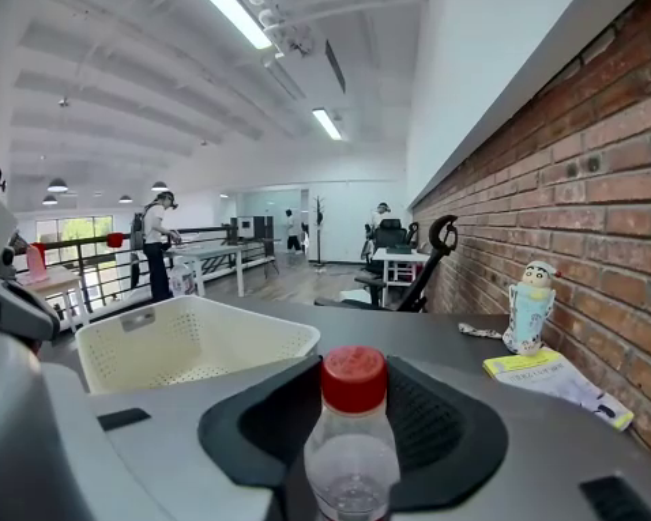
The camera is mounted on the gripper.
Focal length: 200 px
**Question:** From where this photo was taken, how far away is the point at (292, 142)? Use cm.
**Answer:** 509.4 cm

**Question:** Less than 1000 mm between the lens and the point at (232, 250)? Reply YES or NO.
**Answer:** NO

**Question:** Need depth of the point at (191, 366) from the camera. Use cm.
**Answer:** 39.4 cm

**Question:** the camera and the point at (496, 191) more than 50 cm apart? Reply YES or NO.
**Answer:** YES

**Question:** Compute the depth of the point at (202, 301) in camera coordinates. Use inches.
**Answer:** 16.3 in

